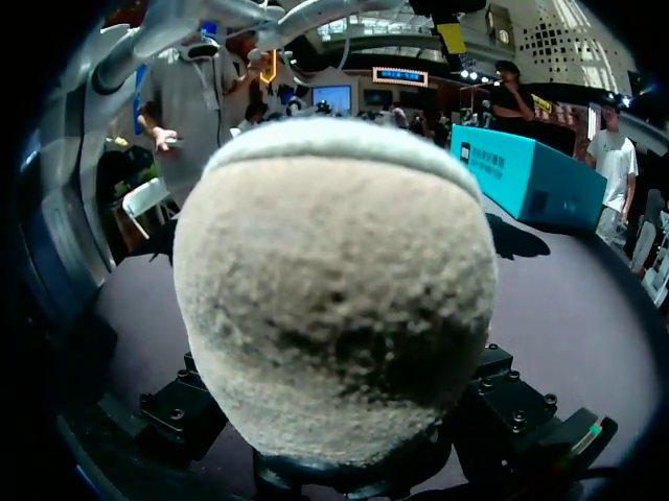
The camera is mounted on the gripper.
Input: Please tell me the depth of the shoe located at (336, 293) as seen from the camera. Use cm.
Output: 3.7 centimeters
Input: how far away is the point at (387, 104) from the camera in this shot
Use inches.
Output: 193.1 inches
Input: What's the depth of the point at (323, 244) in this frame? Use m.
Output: 0.036 meters
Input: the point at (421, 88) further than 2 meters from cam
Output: yes
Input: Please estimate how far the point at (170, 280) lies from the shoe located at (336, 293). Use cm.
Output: 23.9 centimeters
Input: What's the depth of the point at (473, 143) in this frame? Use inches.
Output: 16.1 inches
